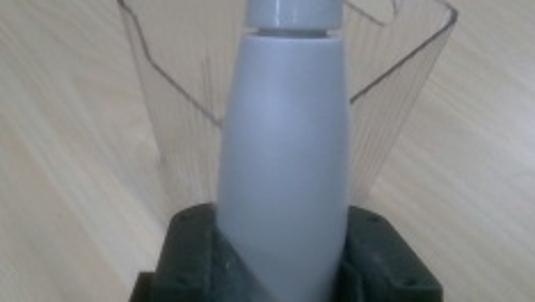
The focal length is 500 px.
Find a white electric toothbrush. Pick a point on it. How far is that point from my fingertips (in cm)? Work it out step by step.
Where the fingertips would meet: at (266, 248), depth ≈ 11.2 cm
White electric toothbrush: at (284, 170), depth ≈ 8.3 cm
Ahead = object depth - fingertip depth = 8.3 - 11.2 = -2.9 cm
Right of the fingertips ≈ 0.1 cm
Down from the fingertips ≈ -1.5 cm
Total distance = √(ahead² + right² + down²) = √((-2.9)² + 0.1² + (-1.5)²) = 3.3 cm
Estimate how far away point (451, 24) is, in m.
0.182
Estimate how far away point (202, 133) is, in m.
0.212
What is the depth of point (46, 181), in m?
0.285
